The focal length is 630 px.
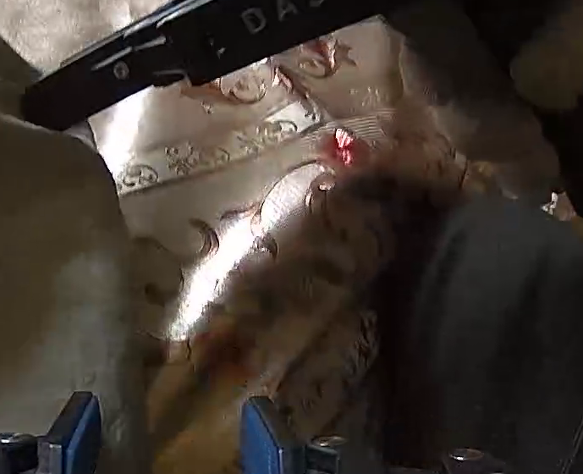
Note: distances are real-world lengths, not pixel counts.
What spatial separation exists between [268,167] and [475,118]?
105mm

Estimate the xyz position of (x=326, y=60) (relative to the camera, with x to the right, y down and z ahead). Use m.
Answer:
(0.020, -0.090, 0.317)

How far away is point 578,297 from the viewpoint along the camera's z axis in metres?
0.246

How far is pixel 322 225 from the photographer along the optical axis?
0.254 m

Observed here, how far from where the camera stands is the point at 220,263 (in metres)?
0.231

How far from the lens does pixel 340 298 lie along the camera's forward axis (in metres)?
0.256

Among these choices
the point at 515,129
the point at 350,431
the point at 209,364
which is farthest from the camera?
the point at 350,431

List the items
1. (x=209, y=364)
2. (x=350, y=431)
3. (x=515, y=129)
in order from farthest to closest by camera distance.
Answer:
1. (x=350, y=431)
2. (x=209, y=364)
3. (x=515, y=129)

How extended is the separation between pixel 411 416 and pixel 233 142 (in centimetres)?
13.7

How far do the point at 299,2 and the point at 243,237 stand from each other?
0.115 m

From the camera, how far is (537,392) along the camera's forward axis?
22.6 cm

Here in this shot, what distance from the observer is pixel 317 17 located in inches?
5.59

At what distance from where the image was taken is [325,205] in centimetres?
25.7

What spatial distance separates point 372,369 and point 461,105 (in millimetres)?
127

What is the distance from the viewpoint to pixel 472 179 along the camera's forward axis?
0.352 metres

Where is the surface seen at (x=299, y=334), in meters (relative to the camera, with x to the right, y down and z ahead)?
(0.003, 0.037, 0.237)

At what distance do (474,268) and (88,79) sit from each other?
181mm

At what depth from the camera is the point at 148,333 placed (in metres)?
0.210

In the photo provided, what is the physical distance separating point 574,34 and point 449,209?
6.19 inches

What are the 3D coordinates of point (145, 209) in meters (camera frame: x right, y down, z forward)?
(-0.055, -0.011, 0.235)

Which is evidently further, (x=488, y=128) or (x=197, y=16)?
(x=488, y=128)

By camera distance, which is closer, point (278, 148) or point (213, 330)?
point (213, 330)

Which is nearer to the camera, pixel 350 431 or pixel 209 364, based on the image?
pixel 209 364
